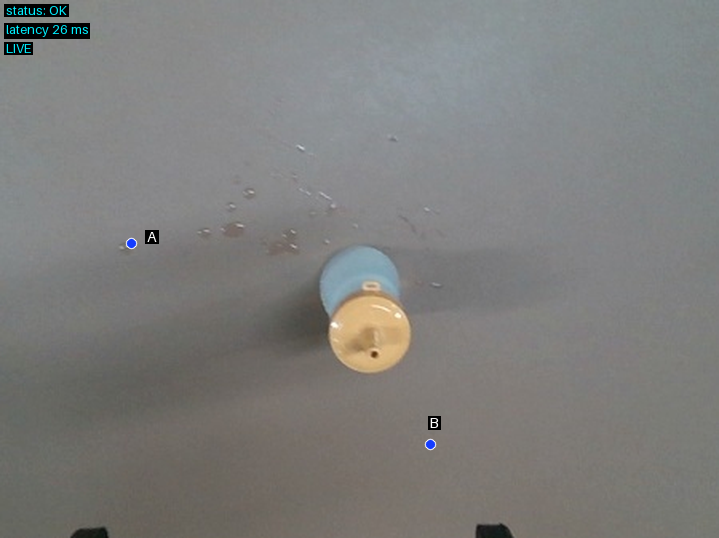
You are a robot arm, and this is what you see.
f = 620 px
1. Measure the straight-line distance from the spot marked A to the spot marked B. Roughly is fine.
0.34 meters
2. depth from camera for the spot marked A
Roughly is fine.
0.54 meters
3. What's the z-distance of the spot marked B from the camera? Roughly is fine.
0.59 meters
